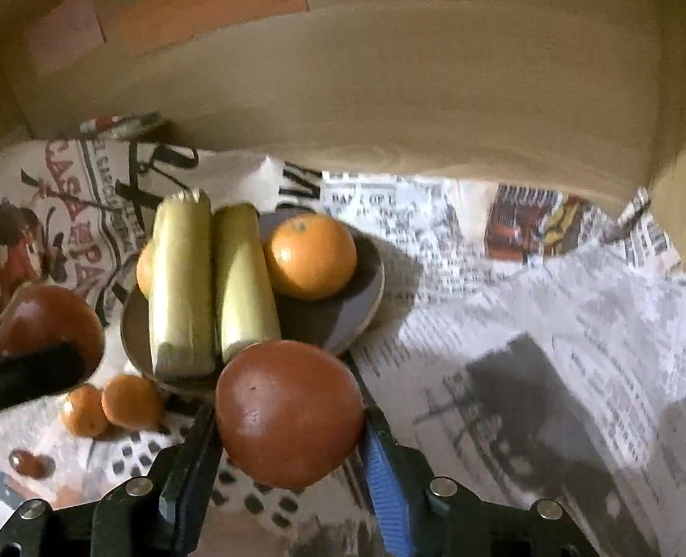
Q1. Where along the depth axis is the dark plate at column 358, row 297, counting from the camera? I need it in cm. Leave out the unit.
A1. 24.2

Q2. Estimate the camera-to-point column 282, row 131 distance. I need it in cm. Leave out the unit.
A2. 34.4

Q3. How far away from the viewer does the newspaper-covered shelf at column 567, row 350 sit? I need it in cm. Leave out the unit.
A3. 20.2

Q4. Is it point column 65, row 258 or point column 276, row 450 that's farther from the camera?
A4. point column 65, row 258

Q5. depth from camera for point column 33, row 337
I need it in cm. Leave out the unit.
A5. 9.9

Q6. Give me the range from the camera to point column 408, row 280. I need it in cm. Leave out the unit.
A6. 27.6

